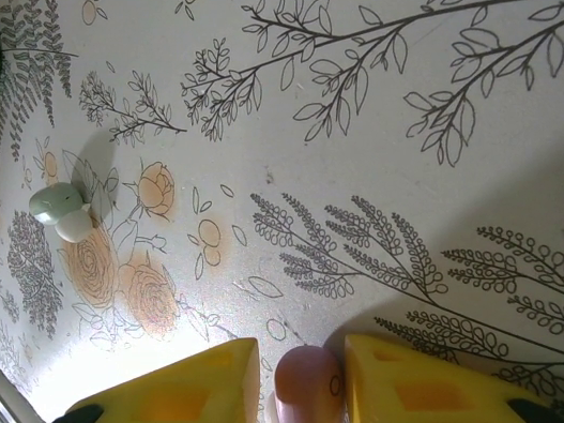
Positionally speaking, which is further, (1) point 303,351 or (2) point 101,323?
(2) point 101,323

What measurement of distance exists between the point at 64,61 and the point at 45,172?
51mm

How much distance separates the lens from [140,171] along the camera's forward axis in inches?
5.31

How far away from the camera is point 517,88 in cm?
6.5

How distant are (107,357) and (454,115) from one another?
0.526 feet

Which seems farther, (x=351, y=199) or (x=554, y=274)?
(x=351, y=199)

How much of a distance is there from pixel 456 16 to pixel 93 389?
0.637ft

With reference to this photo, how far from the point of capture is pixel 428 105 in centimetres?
7.4

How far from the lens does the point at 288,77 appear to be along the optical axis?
93 mm

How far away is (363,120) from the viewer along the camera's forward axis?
0.08 m

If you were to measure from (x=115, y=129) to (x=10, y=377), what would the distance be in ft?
0.66

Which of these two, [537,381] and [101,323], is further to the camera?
[101,323]

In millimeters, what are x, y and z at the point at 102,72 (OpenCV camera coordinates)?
(-60, -47, 140)

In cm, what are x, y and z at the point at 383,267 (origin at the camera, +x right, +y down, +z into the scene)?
(2.1, 1.1, 8.6)

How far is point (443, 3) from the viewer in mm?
70

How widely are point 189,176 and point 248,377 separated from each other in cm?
6.2

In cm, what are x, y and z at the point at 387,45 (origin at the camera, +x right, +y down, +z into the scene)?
(2.0, -3.1, 7.7)

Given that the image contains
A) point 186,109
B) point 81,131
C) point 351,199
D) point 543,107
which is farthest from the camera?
point 81,131

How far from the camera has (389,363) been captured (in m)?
0.08

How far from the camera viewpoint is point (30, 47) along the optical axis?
17.0 cm

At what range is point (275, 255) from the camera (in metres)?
0.10

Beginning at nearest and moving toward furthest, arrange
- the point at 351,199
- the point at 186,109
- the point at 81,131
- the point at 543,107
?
the point at 543,107 < the point at 351,199 < the point at 186,109 < the point at 81,131

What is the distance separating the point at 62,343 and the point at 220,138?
14.7 centimetres
